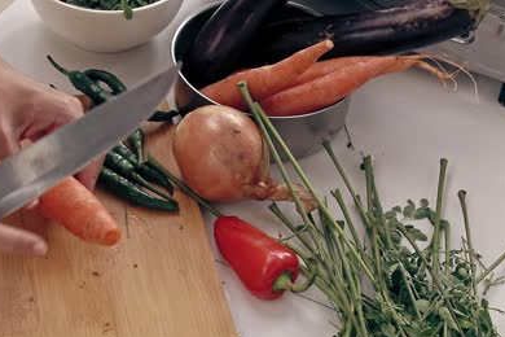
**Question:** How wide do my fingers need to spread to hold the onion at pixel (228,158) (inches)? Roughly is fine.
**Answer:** 3 inches.

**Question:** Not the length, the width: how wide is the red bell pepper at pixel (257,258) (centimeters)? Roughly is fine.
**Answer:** 4 centimeters.

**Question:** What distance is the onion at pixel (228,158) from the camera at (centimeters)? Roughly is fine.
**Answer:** 93 centimeters.

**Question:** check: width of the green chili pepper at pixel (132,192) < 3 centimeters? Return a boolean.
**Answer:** True

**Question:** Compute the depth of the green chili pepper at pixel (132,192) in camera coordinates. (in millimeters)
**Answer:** 944 millimeters.

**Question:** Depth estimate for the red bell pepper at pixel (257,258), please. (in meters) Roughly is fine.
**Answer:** 0.91 meters.

